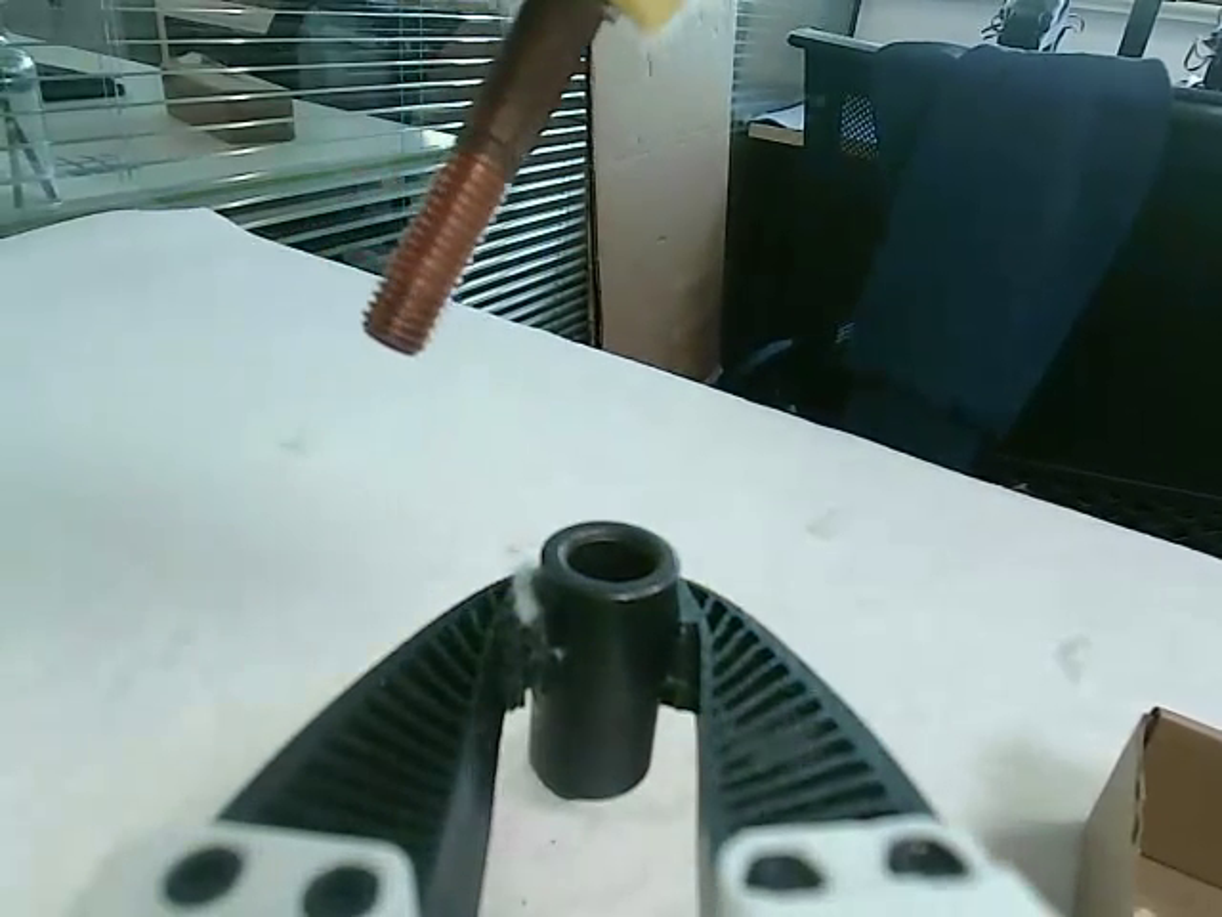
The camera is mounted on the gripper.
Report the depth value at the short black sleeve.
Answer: 117 mm.
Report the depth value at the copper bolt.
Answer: 108 mm.
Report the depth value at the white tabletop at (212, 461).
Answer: 404 mm.
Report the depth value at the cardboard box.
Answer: 249 mm.
